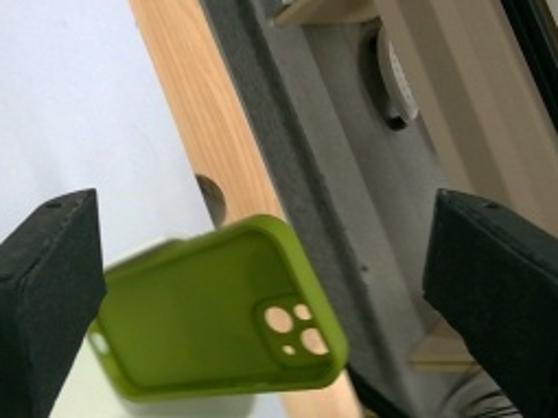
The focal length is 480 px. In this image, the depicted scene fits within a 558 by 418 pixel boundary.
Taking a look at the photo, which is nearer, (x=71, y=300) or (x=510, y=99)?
(x=71, y=300)

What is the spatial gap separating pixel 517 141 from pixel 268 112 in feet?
2.104

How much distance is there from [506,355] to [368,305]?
1453 millimetres

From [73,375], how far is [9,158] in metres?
0.131

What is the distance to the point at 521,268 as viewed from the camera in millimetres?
79

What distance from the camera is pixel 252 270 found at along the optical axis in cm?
20.1

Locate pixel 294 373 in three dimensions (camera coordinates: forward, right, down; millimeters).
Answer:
(208, 6, 70)

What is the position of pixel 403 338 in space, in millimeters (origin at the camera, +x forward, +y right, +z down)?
(1570, 386, 406)

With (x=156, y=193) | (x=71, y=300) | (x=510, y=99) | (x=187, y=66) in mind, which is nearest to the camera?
(x=71, y=300)

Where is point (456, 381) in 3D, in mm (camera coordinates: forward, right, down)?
(1543, 534, 527)

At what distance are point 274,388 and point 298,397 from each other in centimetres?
18.6

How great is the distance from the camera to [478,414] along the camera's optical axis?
4.976 ft

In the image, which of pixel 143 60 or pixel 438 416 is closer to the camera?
pixel 143 60

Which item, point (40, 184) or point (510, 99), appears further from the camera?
point (510, 99)

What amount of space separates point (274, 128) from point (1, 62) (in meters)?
1.150

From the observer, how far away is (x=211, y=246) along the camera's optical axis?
20.5 cm

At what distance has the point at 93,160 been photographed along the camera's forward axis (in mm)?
300

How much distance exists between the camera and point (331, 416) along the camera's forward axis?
1.335 ft

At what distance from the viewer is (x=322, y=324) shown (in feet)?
0.630

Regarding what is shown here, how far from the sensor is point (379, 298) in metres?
1.540

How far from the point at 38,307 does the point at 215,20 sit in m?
1.397

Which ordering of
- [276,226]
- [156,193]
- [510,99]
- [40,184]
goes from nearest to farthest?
1. [276,226]
2. [40,184]
3. [156,193]
4. [510,99]

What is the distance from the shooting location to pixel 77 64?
30.9cm
